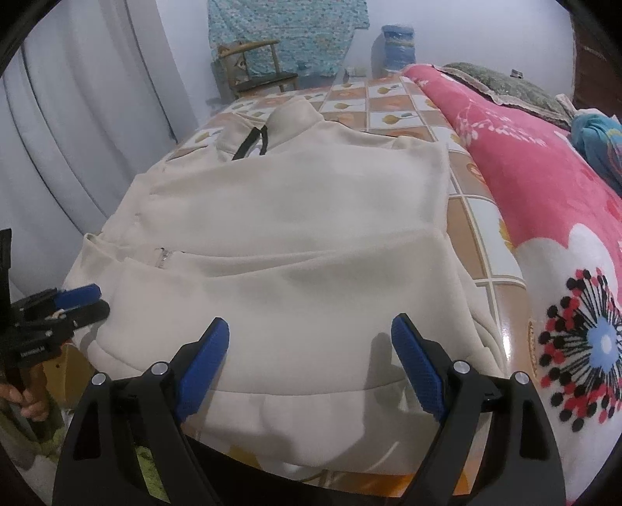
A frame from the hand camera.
Quick one: depth of the spot at pixel (383,57) in inches? around 54.6 inches
Quick one: depth of the bed at (392,105) in inches? around 15.9 inches
Quick one: depth of the spot at pixel (509,297) in inches? around 5.0 inches
Quick one: depth of the spot at pixel (136,94) in inches? around 42.1 inches
Quick one: depth of the spot at pixel (201,173) in inches? around 11.4 inches
Quick one: depth of the spot at pixel (377,175) in inches? around 8.7 inches
